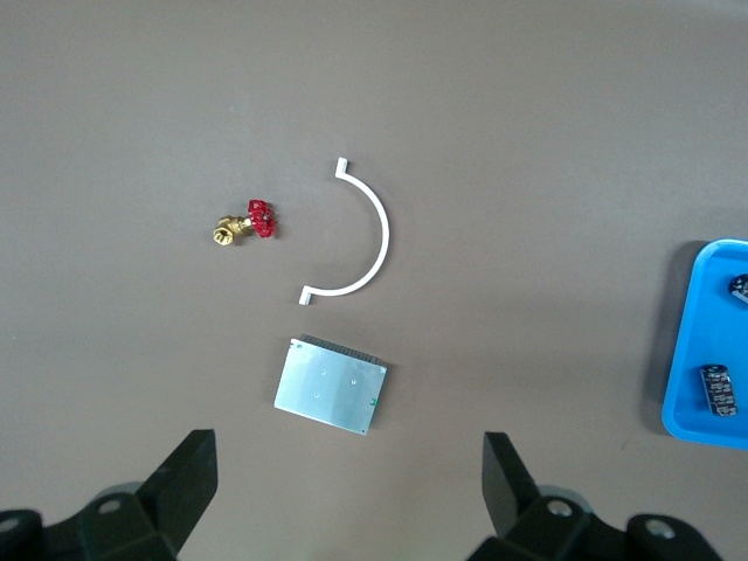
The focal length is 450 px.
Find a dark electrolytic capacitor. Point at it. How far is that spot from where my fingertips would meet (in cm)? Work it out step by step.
Where the fingertips would meet: at (349, 456), depth ~ 16.4 cm
Dark electrolytic capacitor: at (715, 374), depth ~ 57.5 cm
Ahead = object depth - fingertip depth = 57.5 - 16.4 = 41.1 cm
Right of the fingertips ~ 44.3 cm
Down from the fingertips ~ 5.2 cm
Straight-line distance = sqrt(ahead**2 + right**2 + down**2) = sqrt(41.1**2 + 44.3**2 + 5.2**2) = 60.7 cm
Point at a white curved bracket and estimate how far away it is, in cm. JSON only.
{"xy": [341, 174], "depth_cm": 58.1}
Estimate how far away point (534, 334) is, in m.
0.608
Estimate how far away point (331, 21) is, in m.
0.581
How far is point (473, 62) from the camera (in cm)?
57.5
